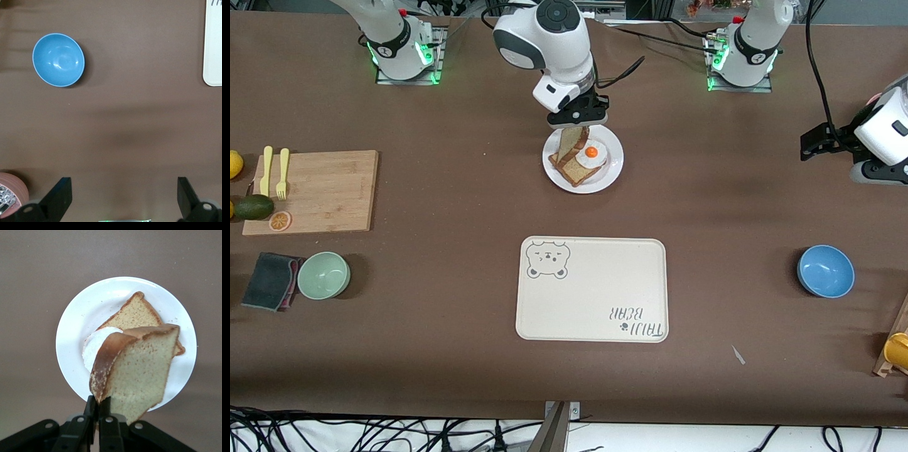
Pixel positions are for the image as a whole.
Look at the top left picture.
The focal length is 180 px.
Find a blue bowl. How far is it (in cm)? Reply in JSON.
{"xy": [58, 60], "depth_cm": 50.1}
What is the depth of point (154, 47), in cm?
50.5
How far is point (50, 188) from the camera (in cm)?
61.0
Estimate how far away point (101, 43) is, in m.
0.50
